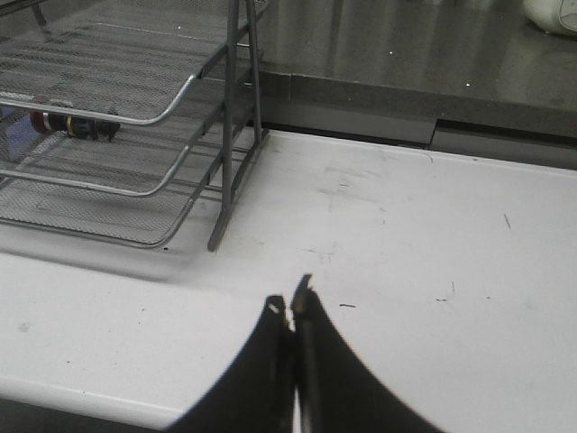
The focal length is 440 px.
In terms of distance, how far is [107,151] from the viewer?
1.995 ft

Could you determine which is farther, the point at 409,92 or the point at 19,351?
the point at 409,92

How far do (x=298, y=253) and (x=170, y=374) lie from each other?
186 millimetres

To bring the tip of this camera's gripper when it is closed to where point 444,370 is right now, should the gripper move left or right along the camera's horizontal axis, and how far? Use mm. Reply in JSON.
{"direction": "right", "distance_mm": 133}

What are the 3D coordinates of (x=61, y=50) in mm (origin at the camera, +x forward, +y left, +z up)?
(489, 244, 170)

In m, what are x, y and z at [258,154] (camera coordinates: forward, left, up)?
(0.644, 0.040, 0.075)

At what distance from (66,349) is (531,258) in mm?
482

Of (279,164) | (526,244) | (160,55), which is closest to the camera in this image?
(160,55)

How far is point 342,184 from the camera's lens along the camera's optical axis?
1.975 feet

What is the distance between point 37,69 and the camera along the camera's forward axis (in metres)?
0.440

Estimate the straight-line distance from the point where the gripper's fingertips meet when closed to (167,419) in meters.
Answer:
0.270

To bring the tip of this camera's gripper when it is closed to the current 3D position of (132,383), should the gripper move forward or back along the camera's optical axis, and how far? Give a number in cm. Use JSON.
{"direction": "forward", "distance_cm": 23.7}

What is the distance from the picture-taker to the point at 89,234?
42.2cm

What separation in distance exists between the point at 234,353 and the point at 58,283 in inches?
7.37

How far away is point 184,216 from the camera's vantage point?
1.389 ft

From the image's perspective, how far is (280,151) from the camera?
66.0 cm

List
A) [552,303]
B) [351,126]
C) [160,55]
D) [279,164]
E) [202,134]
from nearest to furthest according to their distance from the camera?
[202,134], [552,303], [160,55], [279,164], [351,126]

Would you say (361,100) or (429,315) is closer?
(429,315)

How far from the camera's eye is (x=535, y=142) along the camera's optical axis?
65.7 centimetres

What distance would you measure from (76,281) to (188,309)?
0.380 feet

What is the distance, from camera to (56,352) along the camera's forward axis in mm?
369

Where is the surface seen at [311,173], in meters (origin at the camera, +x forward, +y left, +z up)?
(0.617, -0.036, 0.045)

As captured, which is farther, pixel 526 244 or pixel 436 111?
pixel 436 111

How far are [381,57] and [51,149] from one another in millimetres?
518

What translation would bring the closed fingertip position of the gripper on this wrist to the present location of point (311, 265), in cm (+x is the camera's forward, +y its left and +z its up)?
(35.7, -2.5, -3.2)

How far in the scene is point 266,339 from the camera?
0.088m

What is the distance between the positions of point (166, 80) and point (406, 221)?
32.0 centimetres
